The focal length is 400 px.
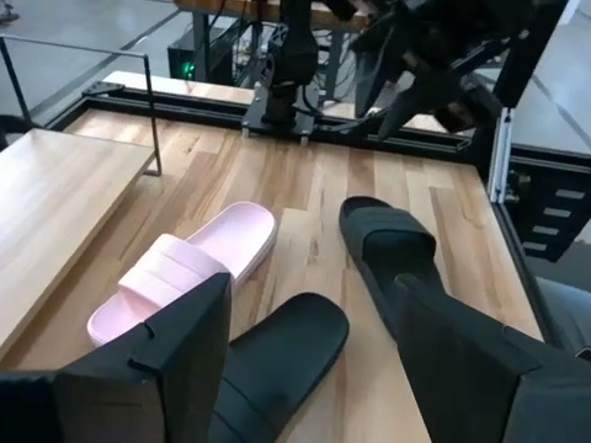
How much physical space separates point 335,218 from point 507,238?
0.821 feet

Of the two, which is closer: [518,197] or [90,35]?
[518,197]

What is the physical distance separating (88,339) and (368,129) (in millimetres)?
559

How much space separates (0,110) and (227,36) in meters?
1.531

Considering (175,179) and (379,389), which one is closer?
(379,389)

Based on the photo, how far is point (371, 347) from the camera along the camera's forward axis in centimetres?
42.3

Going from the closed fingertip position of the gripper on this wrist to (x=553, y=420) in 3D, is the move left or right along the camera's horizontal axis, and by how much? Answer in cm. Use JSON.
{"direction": "right", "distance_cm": 2.6}

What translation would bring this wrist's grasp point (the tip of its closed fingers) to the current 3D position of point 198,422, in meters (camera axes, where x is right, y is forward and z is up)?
(-0.026, -0.031, -0.020)

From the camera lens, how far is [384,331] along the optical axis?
0.440 m

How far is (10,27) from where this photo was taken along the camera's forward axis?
344.9 centimetres

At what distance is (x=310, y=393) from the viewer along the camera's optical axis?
367mm

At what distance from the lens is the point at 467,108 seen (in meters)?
0.347

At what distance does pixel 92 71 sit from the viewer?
2943 mm

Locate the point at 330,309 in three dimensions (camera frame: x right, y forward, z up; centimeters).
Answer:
(3.6, 41.4, -9.1)

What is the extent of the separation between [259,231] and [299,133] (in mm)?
287

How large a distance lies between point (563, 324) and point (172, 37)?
3905 mm

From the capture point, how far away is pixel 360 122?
28.69 inches

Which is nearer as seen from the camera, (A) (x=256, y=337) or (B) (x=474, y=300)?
(A) (x=256, y=337)

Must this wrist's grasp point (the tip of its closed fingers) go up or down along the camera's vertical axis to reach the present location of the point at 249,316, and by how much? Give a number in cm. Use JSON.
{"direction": "down", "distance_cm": 8.5}

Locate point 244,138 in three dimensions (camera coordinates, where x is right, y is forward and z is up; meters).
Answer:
(-0.094, 0.730, 0.152)

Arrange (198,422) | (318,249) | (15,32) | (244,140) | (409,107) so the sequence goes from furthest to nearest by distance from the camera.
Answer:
(15,32) → (244,140) → (318,249) → (409,107) → (198,422)

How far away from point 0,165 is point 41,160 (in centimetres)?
4.9

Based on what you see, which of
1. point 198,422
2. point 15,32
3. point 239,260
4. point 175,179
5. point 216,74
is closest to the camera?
point 198,422

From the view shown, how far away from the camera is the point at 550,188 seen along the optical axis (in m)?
0.741

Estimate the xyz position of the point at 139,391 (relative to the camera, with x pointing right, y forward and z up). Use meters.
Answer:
(-0.021, 0.054, -0.023)

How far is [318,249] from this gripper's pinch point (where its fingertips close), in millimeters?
420

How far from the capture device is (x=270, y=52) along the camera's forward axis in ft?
2.204
